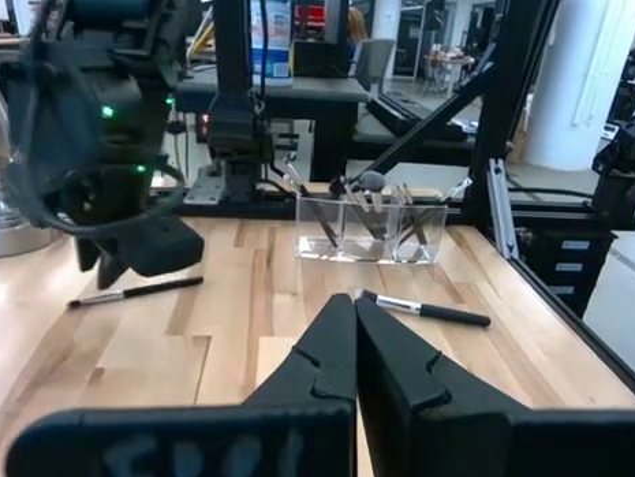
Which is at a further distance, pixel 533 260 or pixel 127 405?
pixel 533 260

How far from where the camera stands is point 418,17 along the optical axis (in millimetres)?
3807

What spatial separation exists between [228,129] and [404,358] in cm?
55.8

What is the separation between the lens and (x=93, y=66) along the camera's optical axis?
0.272m

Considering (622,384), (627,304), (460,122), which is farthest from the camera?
(627,304)

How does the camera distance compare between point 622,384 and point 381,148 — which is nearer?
point 622,384

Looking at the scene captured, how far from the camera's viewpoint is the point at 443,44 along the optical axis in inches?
151.24

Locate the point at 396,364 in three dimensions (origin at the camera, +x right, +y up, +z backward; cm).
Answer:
(1.3, -2.1, -7.2)

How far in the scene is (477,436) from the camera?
0.146 feet

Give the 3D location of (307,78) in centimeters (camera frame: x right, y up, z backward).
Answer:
(-2.3, 37.2, -102.9)

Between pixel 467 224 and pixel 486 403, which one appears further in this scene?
pixel 467 224

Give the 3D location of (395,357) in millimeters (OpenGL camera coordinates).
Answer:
(13, -20, -74)

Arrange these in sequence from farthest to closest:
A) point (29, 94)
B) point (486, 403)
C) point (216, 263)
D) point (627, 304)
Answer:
point (627, 304) → point (216, 263) → point (29, 94) → point (486, 403)

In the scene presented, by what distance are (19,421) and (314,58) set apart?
92.4 cm

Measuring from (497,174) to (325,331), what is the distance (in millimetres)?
629

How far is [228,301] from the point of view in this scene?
459 millimetres

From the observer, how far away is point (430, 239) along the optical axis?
564 mm

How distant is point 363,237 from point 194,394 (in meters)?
0.291

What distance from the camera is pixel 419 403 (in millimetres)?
60

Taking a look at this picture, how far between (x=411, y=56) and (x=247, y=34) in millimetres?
3753

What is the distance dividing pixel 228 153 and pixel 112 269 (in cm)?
28.0

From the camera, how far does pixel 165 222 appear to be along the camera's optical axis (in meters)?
0.365

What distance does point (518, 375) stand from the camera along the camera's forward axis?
1.255ft
